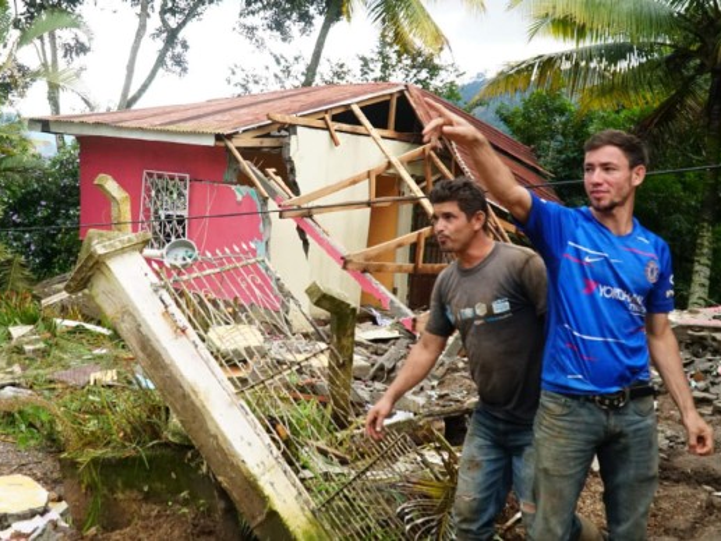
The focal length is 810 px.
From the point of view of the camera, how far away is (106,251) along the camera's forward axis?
13.8ft

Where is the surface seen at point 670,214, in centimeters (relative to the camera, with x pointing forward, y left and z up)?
(1633, -627, 114)

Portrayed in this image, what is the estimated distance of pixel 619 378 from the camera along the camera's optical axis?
2.74 metres

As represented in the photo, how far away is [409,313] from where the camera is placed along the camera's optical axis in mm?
9186

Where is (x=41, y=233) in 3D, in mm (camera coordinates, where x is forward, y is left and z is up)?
(15782, 6235, 722)

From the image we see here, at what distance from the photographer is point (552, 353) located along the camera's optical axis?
2.84m

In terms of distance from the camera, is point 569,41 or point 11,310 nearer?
point 11,310

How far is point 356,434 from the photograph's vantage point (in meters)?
4.41

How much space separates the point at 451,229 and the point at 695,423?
3.74 ft

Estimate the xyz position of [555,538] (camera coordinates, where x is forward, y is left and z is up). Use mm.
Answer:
(2865, -693, -953)

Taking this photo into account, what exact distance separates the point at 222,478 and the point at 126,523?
124cm

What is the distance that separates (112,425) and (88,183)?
8.89 metres

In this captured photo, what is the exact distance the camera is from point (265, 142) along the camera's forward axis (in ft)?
35.9

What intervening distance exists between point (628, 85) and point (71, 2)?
15.9 metres

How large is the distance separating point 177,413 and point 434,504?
1.38 m

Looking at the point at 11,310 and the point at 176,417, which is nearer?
the point at 176,417

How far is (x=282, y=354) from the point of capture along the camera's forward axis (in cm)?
510

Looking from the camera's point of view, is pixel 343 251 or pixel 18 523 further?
pixel 343 251

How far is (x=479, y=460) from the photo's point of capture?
3255mm

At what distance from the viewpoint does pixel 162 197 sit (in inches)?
478

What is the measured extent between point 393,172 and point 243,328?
7.16 metres

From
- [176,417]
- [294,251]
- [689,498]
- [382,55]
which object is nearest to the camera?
[176,417]

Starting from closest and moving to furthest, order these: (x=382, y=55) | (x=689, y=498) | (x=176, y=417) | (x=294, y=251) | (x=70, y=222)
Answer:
1. (x=176, y=417)
2. (x=689, y=498)
3. (x=294, y=251)
4. (x=70, y=222)
5. (x=382, y=55)
